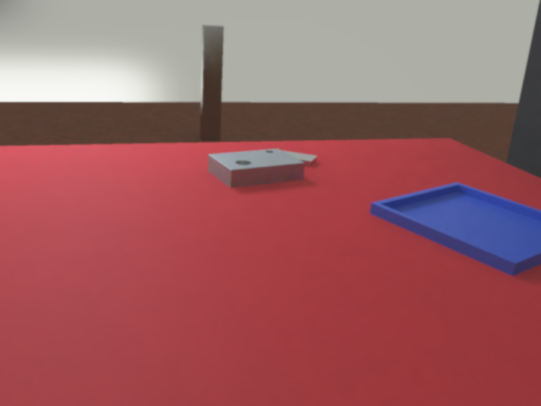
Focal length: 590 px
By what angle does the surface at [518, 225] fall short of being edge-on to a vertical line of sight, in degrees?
90

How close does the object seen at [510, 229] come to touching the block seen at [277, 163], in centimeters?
12.1

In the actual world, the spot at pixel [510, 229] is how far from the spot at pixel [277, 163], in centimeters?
26.5

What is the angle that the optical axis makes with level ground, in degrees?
20

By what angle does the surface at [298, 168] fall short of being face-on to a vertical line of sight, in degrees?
90

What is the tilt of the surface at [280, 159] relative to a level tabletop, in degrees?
0

